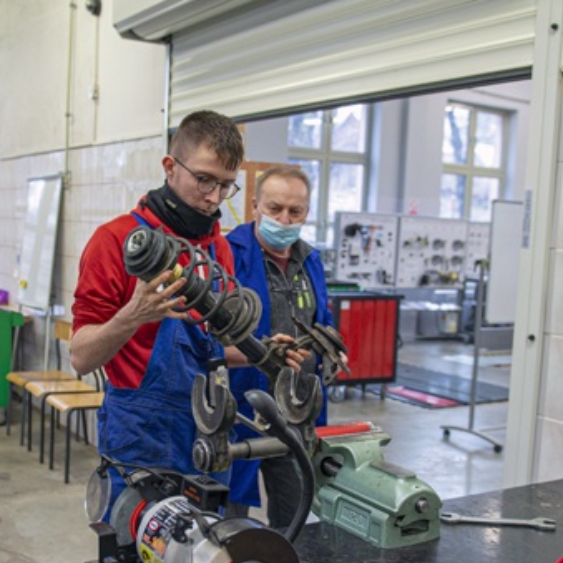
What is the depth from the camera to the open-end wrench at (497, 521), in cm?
161.7
